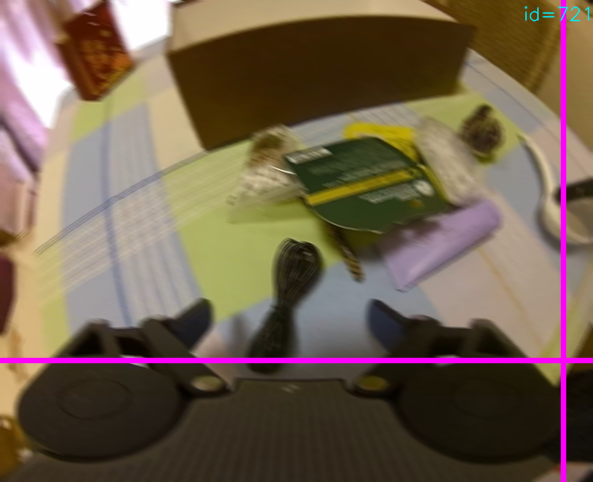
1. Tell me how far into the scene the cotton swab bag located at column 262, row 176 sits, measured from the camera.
218 mm
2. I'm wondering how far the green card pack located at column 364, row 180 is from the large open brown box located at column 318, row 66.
143 mm
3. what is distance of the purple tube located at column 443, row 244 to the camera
196 mm
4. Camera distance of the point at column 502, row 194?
227 mm
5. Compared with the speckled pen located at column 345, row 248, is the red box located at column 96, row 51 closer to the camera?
no
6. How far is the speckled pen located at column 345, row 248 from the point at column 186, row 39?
412 mm
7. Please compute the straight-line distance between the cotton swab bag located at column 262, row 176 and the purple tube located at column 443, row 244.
152 mm
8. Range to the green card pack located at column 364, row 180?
182 mm
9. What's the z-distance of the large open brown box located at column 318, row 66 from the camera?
237 mm
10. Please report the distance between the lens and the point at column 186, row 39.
339 mm
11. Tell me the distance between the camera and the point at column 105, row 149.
291 mm
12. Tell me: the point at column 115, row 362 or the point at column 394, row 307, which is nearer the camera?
the point at column 115, row 362
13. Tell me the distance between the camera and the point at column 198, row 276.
209 mm
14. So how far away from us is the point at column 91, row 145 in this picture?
300 mm
